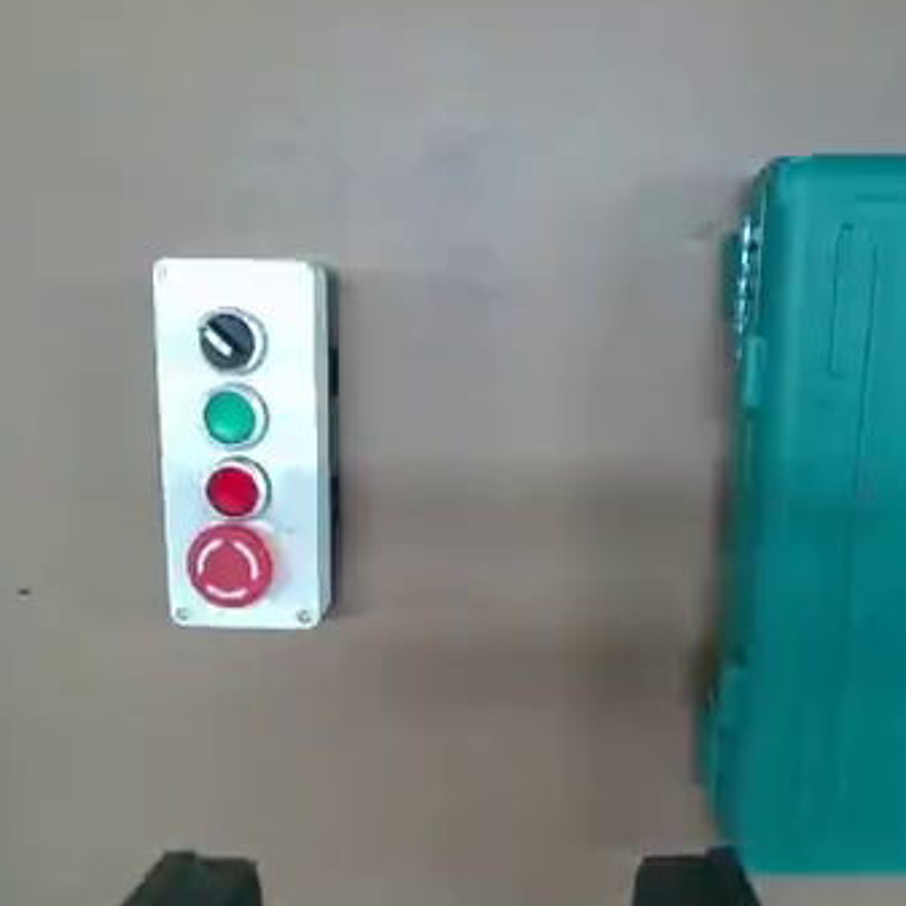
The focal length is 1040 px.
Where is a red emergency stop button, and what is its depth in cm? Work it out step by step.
Pixel: (227, 555)
Opposite edges: (189, 565), (272, 565)
Apparent span = 272 - 189 = 83 px
True span ≈ 3.8 cm
Distance from the camera = focal length · true span / apparent span = 1040 · 3.8 / 83 = 47.6 cm
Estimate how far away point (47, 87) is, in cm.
49.7
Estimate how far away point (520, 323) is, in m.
0.523
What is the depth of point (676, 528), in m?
0.548
